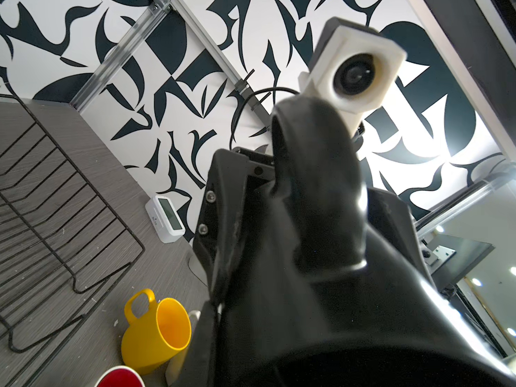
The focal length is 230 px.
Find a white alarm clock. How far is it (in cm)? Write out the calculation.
Pixel: (159, 208)
Edges: (153, 196), (175, 240)
Span in pixels = √((175 − 153)² + (240 − 196)²) = 49 px
Actual span ≈ 14.3 cm
Distance = focal length × actual span ÷ span in pixels = 230 × 14.3 ÷ 49 = 67.1 cm
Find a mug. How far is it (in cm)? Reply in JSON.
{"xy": [157, 336], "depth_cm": 36.8}
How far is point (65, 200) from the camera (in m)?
0.502
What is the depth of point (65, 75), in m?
0.668
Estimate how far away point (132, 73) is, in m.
0.769
